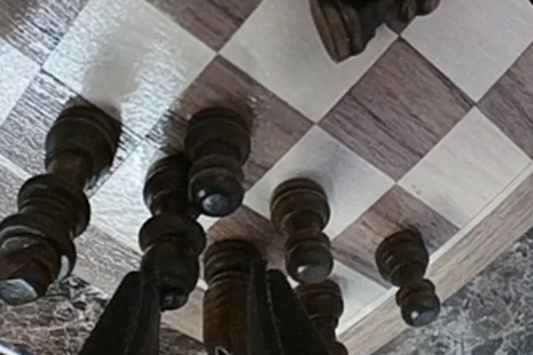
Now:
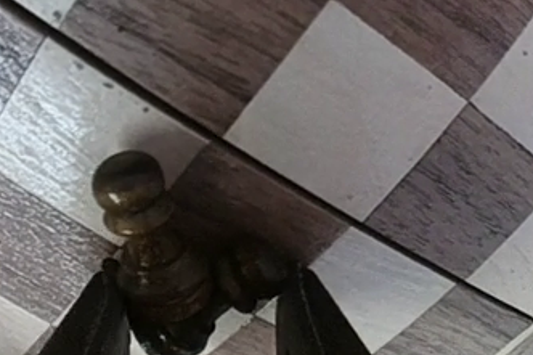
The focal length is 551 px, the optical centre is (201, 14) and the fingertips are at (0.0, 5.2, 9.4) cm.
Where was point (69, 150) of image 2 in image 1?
out of view
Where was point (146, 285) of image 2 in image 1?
out of view
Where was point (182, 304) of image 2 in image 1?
out of view
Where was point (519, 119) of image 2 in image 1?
out of view
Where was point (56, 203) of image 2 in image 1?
out of view
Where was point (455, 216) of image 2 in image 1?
out of view
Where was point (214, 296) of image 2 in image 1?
out of view
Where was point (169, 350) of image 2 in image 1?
[344, 40]
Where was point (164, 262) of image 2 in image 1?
out of view
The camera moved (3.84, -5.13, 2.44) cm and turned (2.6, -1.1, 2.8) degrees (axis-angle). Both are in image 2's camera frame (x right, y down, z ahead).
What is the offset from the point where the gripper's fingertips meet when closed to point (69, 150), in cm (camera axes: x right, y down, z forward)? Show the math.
Same point in image 1: out of view, so can't triangulate
Estimated depth ≈ 8.8 cm
Right of the camera ≈ -2.2 cm
Down from the camera ≈ 2.3 cm
From the fingertips = (right, down, depth) - fingertips = (-2.2, 2.3, 8.8) - (0.0, 5.2, 9.4) = (-2.2, -2.9, -0.6) cm
Between the fingers? no
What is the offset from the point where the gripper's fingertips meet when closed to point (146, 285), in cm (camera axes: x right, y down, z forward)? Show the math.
Same point in image 1: out of view, so can't triangulate
Estimated depth ≈ 8.0 cm
Right of the camera ≈ -0.9 cm
Down from the camera ≈ 4.3 cm
From the fingertips = (right, down, depth) - fingertips = (-0.9, 4.3, 8.0) - (0.0, 5.2, 9.4) = (-0.9, -0.9, -1.4) cm
Between the fingers? maybe
